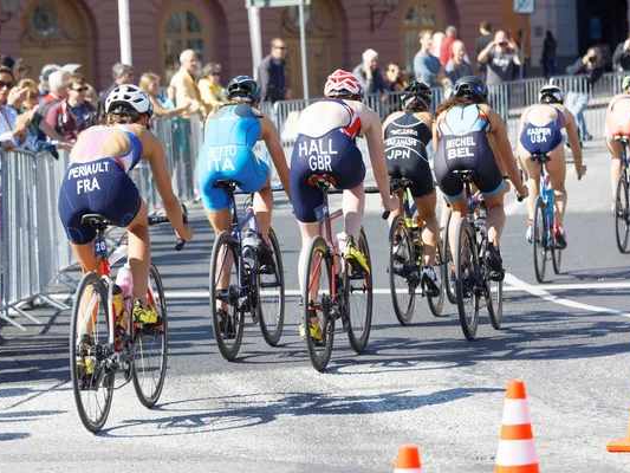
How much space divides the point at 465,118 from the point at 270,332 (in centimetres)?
198

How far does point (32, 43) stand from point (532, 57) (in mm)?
17608

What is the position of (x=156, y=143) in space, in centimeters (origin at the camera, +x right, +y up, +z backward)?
(-84, 49, -882)

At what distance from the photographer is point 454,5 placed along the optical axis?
45.6m

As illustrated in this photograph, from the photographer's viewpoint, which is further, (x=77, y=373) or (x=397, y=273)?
(x=397, y=273)

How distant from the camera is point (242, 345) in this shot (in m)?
10.9

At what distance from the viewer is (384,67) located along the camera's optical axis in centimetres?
4315

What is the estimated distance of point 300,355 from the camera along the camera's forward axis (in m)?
10.5

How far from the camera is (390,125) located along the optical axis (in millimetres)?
11874

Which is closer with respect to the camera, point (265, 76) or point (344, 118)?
point (344, 118)

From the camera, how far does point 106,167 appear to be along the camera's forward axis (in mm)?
8478

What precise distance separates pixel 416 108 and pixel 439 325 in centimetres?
161

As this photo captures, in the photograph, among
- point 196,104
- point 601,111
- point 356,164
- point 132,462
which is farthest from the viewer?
point 601,111

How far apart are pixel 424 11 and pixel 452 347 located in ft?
116

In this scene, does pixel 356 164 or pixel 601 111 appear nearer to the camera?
pixel 356 164

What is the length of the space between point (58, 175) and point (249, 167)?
4.43 meters

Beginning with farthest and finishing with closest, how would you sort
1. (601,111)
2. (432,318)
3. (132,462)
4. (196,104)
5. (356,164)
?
1. (601,111)
2. (196,104)
3. (432,318)
4. (356,164)
5. (132,462)

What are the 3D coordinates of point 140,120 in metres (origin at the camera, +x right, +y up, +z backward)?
(-0.94, 0.62, -8.87)

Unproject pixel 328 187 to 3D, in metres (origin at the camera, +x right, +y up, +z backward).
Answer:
(0.08, 0.30, -10.15)

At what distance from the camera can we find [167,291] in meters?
13.9

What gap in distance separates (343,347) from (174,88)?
39.5ft

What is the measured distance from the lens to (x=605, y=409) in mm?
8396

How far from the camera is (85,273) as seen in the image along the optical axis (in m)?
8.46
